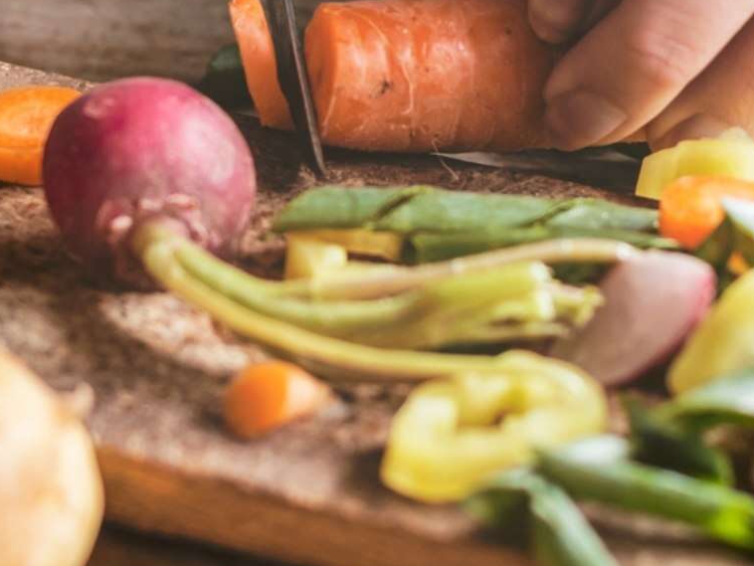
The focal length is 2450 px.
**What's the distance from my viewpoint to the sliced carrot round near (259,60) (meters)? No need to be exact. Answer in JSON.**
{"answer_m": 0.45}

**Camera-to-chopped green vegetable near (465,219) range (meters)? No need to be exact. Answer in JSON.**
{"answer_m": 0.40}

**Tell me the distance from the viewpoint to the yellow bell pepper ring near (487,423). (in meters) No need to be exact. Answer in JSON.**
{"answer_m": 0.36}

**How far back from the lens is the spot at pixel (562,557) (meters)? No need to be exact. Answer in JSON.**
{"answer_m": 0.34}

**How far does the camera sit from the spot at pixel (430,328) (meters)? No need to be exact. Answer in JSON.**
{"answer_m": 0.38}

**Give me the depth of the spot at pixel (71,517). (in meters) No need to be exact. Answer in JSON.**
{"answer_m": 0.34}

**Compute the depth of the spot at pixel (269,315) in camera coordinates. (in meters) No need to be exact. Answer in JSON.**
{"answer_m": 0.38}

